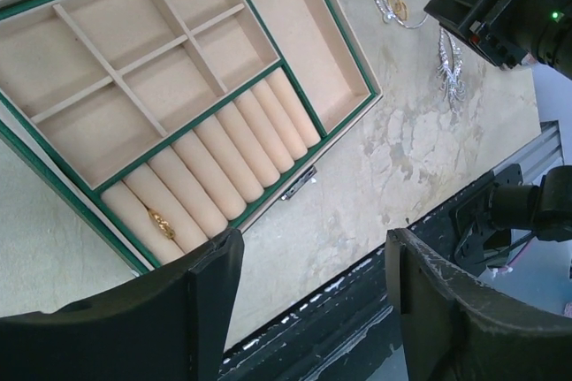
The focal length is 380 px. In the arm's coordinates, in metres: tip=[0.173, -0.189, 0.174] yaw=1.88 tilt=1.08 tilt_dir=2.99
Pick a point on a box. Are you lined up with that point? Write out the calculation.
Box: pixel (168, 76)
Going straight down, the gripper lands at: (208, 224)
Offset right in the image ≈ -0.025 m
Offset up in the image ≈ 0.091 m
Image right, in the arm's axes = (cos(yaw), sin(yaw)) = (cos(1.88), sin(1.88)) = (-0.304, 0.953)
Image up, in the arm's axes = (-sin(yaw), cos(yaw)) = (-0.953, -0.304)
Move = offset right * image right + offset up * image up = -0.025 * (-0.304, 0.953) + 0.091 * (-0.953, -0.304) = (-0.079, -0.051) m
Goal = tip + move = (0.173, -0.189) + (-0.079, -0.051) = (0.094, -0.240) m
Length of the move = sqrt((-0.079)^2 + (-0.051)^2) = 0.094 m
Lined up (within 0.02 m)? 0.094 >= 0.02, so no
